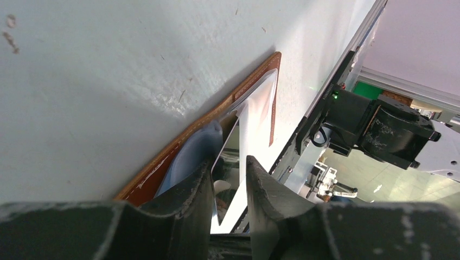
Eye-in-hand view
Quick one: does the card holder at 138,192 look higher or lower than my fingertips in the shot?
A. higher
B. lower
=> B
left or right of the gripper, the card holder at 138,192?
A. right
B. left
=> B
